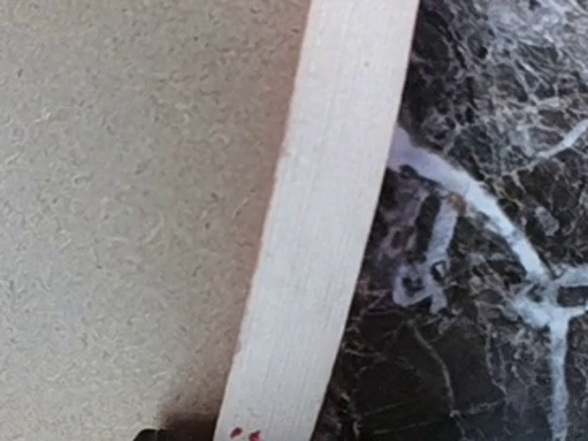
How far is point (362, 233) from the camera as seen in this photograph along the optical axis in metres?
0.088

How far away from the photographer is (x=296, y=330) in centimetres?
9.1

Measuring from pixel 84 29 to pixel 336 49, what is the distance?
0.156 ft

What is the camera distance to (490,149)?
0.096 metres

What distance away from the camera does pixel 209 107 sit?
0.095m

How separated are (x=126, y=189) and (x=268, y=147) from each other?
1.06 inches

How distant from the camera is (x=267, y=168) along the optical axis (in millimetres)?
97

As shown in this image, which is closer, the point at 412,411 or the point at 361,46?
the point at 361,46

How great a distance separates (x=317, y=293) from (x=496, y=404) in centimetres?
4.7

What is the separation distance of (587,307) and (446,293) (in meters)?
0.030

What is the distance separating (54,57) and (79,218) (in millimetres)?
31

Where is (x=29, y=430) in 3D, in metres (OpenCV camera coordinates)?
(-0.056, 0.047, 0.105)

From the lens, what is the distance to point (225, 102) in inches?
3.74

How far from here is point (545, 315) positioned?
0.099 metres

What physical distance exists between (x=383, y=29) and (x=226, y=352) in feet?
0.209

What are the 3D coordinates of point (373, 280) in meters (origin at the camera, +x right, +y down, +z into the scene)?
(0.015, 0.011, 0.101)

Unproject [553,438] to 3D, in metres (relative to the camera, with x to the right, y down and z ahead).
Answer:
(0.055, 0.047, 0.103)

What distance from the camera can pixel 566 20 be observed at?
3.57 inches

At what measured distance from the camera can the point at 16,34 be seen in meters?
0.094
